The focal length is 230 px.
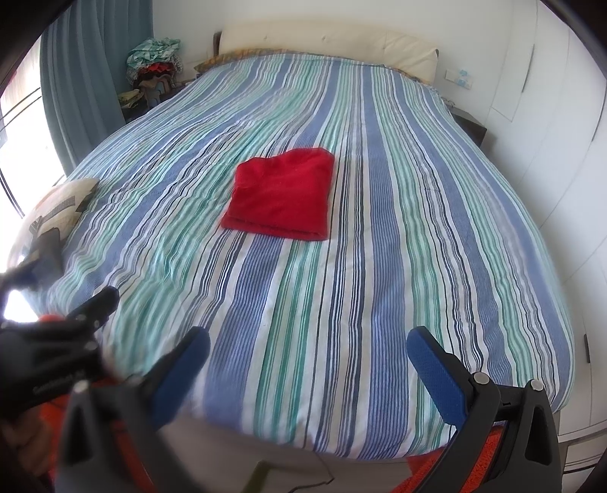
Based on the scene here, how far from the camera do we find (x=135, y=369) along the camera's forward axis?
9.33 inches

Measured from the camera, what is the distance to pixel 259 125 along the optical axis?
67.4 centimetres

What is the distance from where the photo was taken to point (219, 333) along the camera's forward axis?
0.919 ft

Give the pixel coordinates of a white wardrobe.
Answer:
(561, 132)

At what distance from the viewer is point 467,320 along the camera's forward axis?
0.304 metres

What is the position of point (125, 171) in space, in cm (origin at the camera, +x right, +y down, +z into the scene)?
(-55.0, -27.8, 51.8)

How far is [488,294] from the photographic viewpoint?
1.083 feet

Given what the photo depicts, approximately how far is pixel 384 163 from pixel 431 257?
29.4cm

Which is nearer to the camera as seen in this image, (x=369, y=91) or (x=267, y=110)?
(x=267, y=110)

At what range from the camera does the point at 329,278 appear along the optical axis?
1.097 feet

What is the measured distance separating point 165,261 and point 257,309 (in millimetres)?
184

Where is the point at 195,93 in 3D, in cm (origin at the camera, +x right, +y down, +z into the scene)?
(-65.5, -101.0, 101.5)

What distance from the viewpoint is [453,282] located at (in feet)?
1.123

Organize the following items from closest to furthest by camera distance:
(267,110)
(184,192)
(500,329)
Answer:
(500,329) → (184,192) → (267,110)

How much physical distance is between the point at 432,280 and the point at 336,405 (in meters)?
0.245

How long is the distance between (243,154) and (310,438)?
607mm

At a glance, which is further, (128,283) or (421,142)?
(421,142)

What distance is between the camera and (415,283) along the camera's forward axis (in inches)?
13.38
